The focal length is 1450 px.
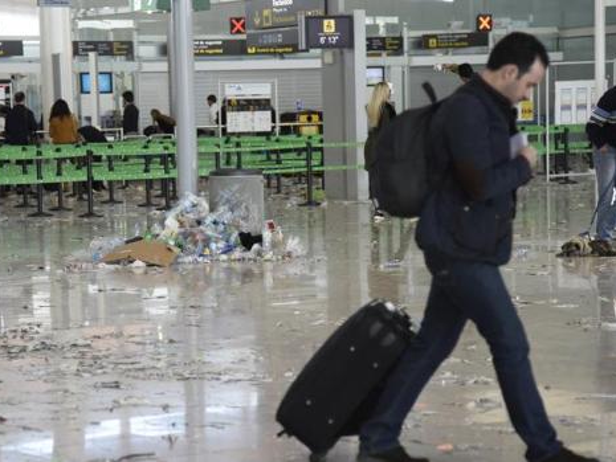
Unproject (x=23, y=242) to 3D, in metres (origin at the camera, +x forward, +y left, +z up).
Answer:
(17.71, 3.50, -0.15)

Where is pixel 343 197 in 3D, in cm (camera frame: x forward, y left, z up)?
(2376, -59, 54)

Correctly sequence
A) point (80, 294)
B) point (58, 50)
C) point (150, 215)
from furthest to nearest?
point (58, 50), point (150, 215), point (80, 294)

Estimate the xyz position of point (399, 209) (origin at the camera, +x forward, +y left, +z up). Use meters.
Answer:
(5.70, -0.36, 0.08)

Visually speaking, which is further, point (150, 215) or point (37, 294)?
point (150, 215)

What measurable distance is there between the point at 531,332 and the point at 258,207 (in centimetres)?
638

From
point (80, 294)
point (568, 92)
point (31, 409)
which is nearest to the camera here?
point (31, 409)

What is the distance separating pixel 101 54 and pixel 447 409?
103 feet

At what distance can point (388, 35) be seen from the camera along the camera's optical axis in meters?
39.0

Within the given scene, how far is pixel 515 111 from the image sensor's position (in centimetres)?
589

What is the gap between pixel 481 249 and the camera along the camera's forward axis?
5586 millimetres

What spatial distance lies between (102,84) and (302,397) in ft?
102

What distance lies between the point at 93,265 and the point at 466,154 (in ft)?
30.9

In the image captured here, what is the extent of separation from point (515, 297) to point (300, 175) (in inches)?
779

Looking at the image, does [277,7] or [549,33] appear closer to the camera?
[277,7]

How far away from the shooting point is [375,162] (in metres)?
5.77

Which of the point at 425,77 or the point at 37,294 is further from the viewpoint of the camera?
the point at 425,77

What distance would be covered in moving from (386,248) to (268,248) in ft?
4.49

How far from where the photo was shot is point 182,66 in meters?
15.8

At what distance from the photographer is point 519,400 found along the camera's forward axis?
18.4 feet

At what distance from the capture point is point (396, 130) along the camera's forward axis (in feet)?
18.7

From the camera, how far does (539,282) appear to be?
478 inches

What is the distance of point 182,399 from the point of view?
755 cm
